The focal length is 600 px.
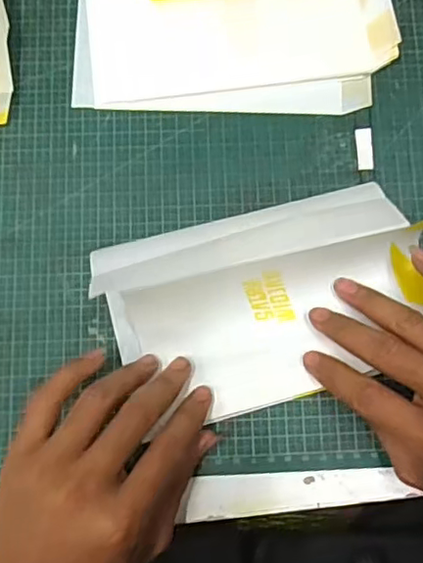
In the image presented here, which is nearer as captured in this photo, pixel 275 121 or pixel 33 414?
pixel 33 414

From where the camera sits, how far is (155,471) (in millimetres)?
299

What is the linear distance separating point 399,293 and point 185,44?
21.2 centimetres

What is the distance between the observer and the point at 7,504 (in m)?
0.306

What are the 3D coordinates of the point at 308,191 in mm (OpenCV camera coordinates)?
(61, -57, 370)

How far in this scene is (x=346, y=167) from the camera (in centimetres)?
37.4

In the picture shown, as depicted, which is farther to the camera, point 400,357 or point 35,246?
point 35,246

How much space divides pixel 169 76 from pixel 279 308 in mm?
167

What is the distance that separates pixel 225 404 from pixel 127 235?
0.118 metres

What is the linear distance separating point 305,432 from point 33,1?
12.84 inches

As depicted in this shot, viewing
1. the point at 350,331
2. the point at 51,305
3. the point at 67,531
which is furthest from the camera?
the point at 51,305

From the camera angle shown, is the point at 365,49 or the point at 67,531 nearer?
the point at 67,531

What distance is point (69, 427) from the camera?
30.2 centimetres

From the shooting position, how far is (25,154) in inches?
14.86

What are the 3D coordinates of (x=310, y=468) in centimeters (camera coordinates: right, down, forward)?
(5.7, 10.7, 34.8)

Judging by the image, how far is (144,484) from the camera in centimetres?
29.2

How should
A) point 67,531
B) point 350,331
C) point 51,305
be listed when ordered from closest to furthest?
1. point 67,531
2. point 350,331
3. point 51,305

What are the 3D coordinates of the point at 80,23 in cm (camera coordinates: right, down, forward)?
(-8.6, -17.0, 38.9)

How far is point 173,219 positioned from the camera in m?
0.370

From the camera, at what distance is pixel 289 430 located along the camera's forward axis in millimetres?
350

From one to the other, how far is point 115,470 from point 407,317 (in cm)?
17.2

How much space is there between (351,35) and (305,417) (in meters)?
0.244

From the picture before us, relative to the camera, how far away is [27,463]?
0.299 meters
